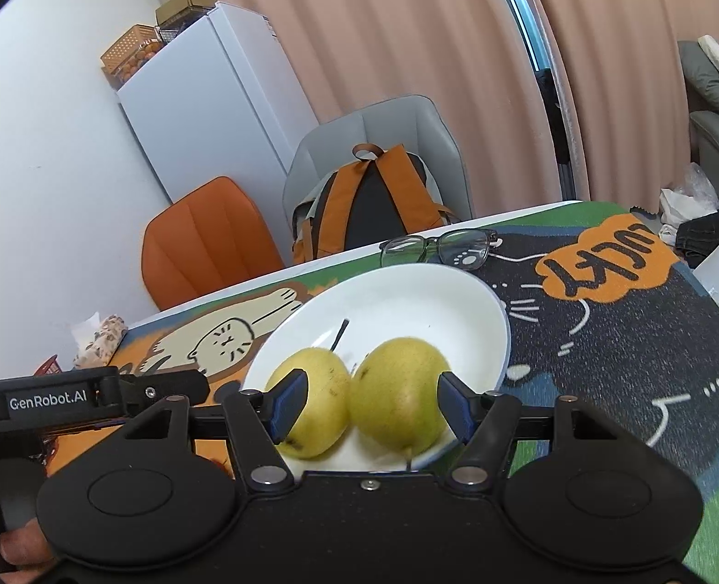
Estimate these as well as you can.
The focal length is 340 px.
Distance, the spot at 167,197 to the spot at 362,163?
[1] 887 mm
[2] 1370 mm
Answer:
[1] 887 mm
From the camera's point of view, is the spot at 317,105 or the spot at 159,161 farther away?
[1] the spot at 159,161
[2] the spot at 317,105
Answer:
[2] the spot at 317,105
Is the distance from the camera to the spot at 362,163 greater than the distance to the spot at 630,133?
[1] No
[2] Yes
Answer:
[1] No
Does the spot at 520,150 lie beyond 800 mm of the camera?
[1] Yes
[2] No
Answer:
[1] Yes
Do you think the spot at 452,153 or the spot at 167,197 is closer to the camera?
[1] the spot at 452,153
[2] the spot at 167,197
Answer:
[1] the spot at 452,153
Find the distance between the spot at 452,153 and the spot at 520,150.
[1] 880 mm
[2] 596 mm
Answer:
[1] 880 mm
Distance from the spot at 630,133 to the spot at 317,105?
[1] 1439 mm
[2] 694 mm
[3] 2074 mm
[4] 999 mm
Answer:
[1] 1439 mm
